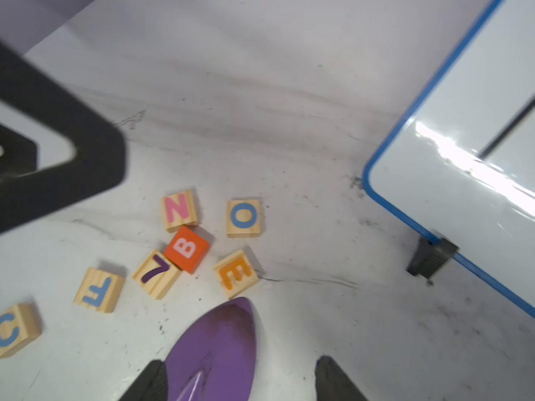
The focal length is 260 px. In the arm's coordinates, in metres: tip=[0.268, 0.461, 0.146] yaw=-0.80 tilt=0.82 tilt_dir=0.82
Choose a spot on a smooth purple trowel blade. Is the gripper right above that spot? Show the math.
Smooth purple trowel blade: pixel (216, 339)
Spot straight below the gripper: (247, 352)
Error right in the image ≈ -0.023 m
Error up in the image ≈ 0.007 m
Image right, in the arm's axes = (cos(yaw), sin(yaw)) = (cos(-0.80), sin(-0.80)) = (0.697, -0.717)
Image up, in the arm's axes = (-sin(yaw), cos(yaw)) = (0.717, 0.697)
Move = error right × image right + error up × image up = -0.023 × (0.697, -0.717) + 0.007 × (0.717, 0.697) = (-0.011, 0.021) m
Target = tip + move = (0.268, 0.461) + (-0.011, 0.021) = (0.257, 0.482) m
Distance to move = √((-0.011)² + 0.021²) = 0.024 m
Lined up (within 0.02 m)? 0.024 ≥ 0.02, so no
